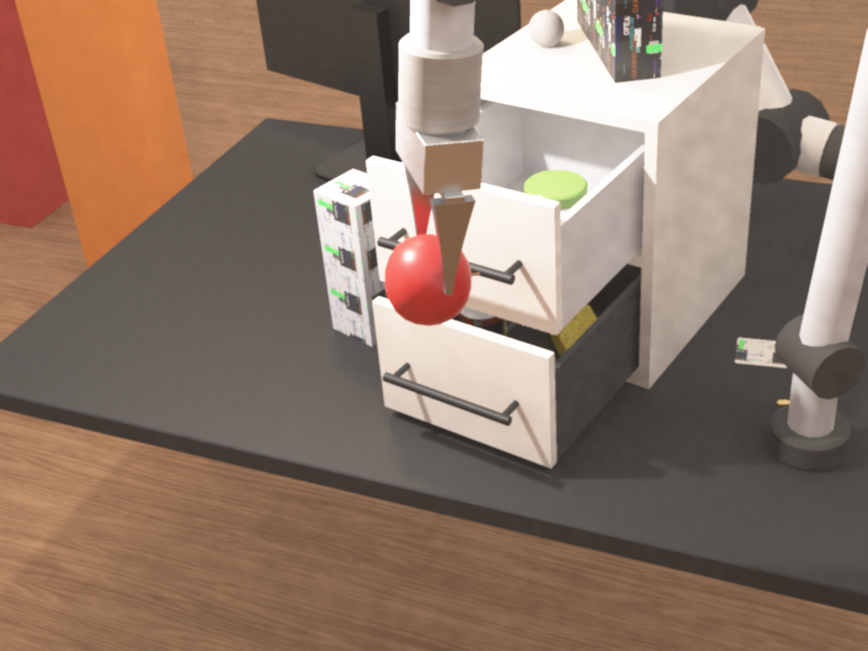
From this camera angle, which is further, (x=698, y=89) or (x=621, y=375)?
(x=621, y=375)

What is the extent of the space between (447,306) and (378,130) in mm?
928

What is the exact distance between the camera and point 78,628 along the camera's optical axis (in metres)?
2.15

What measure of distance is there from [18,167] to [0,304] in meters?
0.44

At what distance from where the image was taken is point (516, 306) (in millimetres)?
1260

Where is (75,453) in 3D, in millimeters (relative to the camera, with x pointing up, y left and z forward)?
(-269, 753, 2555)

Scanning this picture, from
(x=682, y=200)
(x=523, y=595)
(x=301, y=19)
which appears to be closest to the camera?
(x=682, y=200)

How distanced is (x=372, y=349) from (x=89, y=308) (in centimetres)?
42.6

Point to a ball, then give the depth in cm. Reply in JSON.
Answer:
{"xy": [546, 28], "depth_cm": 143.0}

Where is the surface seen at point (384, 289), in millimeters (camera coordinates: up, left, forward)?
(46, 63, 1554)

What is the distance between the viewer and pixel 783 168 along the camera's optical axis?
1596 mm

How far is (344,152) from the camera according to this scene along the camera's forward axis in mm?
2032

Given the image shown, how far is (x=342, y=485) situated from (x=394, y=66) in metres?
0.75

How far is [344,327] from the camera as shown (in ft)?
5.24

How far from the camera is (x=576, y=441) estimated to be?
4.557 feet

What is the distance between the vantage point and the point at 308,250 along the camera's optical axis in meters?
1.79

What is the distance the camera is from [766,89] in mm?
1605

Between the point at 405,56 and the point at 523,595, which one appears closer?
the point at 405,56
